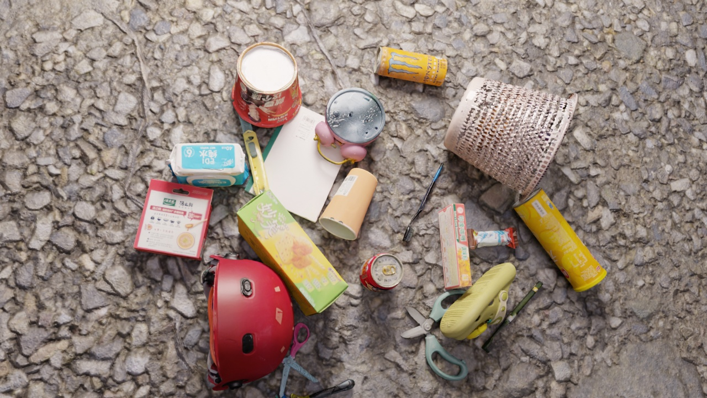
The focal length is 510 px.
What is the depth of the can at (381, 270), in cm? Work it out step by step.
Opposite edges: (360, 272), (403, 272)
True size parallel to the image plane ≈ 7.8 cm
Size in pixels = 403 - 360 = 43 px
Distance from the camera = focal length × true size / size in pixels = 510 × 7.8 / 43 = 92.5 cm
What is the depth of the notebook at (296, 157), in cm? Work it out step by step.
Opposite edges: (323, 115), (283, 206)
True size parallel to the image plane ≈ 19.3 cm
Size in pixels = √((323 - 283)² + (206 - 115)²) = 99 px
Distance from the camera = focal length × true size / size in pixels = 510 × 19.3 / 99 = 99.4 cm
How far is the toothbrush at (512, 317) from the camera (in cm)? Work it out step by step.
Opposite edges: (540, 281), (483, 350)
True size parallel to the image plane ≈ 17.6 cm
Size in pixels = √((540 - 483)² + (350 - 281)²) = 89 px
Distance from the camera = focal length × true size / size in pixels = 510 × 17.6 / 89 = 100.9 cm
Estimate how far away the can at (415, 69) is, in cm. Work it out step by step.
Opposite edges: (376, 59), (446, 73)
True size parallel to the image plane ≈ 14.8 cm
Size in pixels = √((446 - 376)² + (73 - 59)²) = 71 px
Distance from the camera = focal length × true size / size in pixels = 510 × 14.8 / 71 = 106.3 cm
